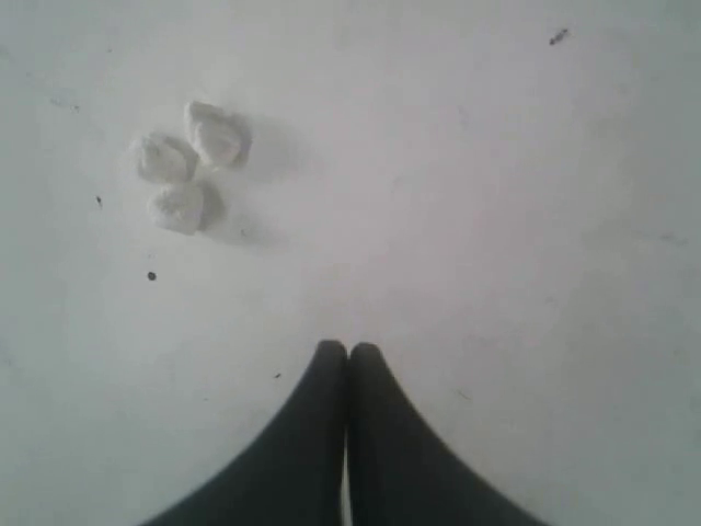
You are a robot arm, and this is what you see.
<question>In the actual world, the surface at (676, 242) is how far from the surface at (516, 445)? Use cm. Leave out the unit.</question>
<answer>10.0</answer>
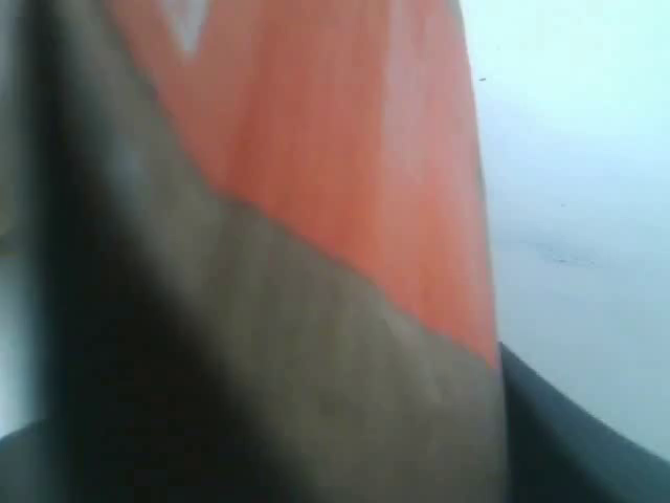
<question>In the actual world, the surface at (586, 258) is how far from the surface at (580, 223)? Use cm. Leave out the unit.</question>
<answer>1.3</answer>
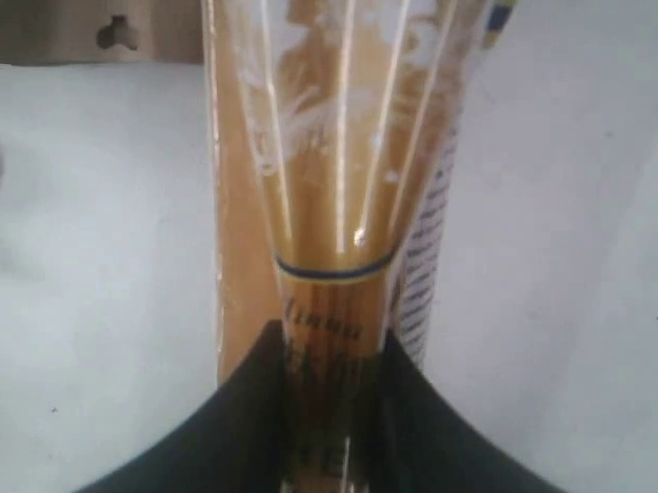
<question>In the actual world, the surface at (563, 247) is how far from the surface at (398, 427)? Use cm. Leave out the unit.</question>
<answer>12.1</answer>
